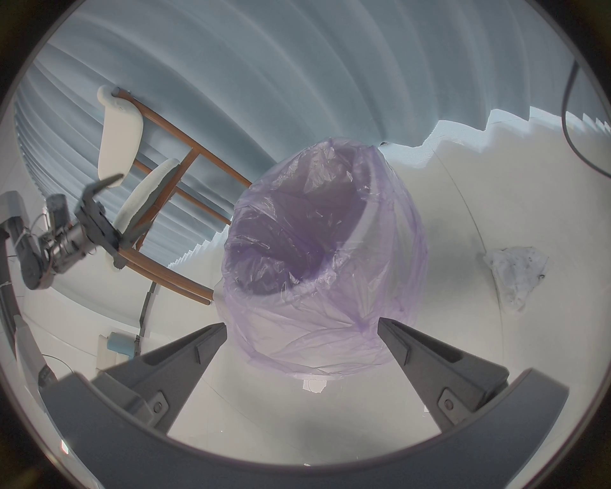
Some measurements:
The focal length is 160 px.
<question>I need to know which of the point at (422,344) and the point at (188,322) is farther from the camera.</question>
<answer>The point at (188,322)</answer>
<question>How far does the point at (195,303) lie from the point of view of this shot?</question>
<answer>75.7 cm</answer>
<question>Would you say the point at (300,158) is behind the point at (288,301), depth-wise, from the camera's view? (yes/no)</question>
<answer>Yes</answer>
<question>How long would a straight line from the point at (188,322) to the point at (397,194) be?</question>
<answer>104.5 cm</answer>
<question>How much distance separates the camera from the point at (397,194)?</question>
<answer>10.9 cm</answer>
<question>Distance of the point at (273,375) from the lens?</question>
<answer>33.4 cm</answer>
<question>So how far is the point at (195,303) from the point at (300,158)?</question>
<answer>91.2 cm</answer>
